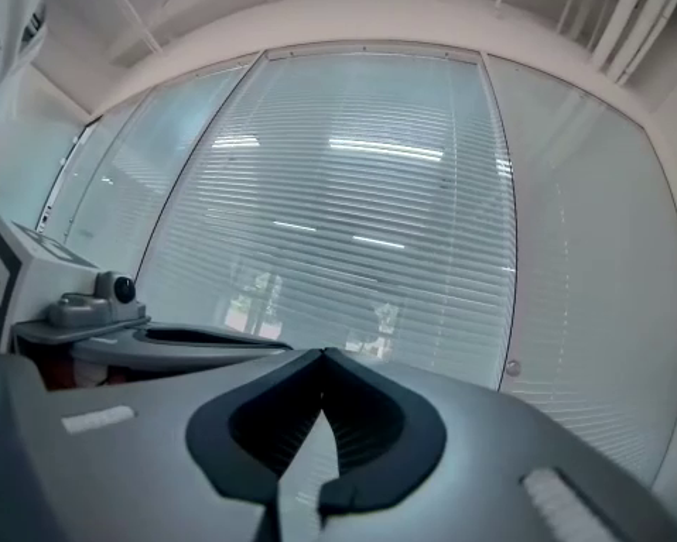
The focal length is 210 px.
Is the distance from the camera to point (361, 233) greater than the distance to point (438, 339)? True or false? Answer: True.
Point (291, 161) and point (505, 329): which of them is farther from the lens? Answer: Point (291, 161).
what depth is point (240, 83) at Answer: 75.1 cm.
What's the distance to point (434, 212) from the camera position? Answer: 51.0 cm.
